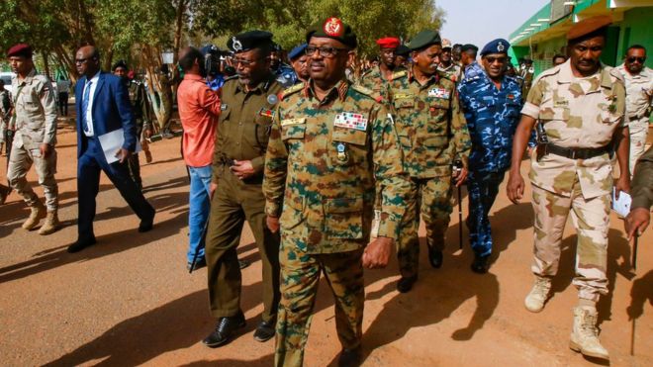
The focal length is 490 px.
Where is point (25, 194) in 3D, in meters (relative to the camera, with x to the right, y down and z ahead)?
(-3.70, 0.13, 6.02)

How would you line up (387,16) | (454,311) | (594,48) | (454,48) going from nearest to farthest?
1. (594,48)
2. (454,311)
3. (454,48)
4. (387,16)

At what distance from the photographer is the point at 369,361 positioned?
3209 millimetres

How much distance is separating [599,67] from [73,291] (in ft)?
15.1

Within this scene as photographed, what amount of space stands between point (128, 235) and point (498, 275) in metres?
4.18

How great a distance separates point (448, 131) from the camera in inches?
169

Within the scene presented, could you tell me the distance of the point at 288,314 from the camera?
2.77 m

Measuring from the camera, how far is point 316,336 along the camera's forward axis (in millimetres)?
3512

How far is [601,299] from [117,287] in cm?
417

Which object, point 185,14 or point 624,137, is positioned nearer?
point 624,137

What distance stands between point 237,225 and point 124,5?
38.7 ft

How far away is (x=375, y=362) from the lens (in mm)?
3197

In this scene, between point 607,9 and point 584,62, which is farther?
point 607,9

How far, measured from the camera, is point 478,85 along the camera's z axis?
4.56 meters

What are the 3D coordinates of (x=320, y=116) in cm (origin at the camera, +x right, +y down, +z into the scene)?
(-3, -36, 264)

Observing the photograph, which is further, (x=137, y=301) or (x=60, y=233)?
(x=60, y=233)

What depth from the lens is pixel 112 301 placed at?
4.15 meters

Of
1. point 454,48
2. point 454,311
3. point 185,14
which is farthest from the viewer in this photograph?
point 185,14

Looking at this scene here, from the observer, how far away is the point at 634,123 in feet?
21.9

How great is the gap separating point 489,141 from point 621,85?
51.5 inches

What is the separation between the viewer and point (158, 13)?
44.6ft

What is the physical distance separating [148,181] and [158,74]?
9.29 meters

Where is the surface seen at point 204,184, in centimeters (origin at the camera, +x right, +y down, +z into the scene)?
(-110, 1, 441)
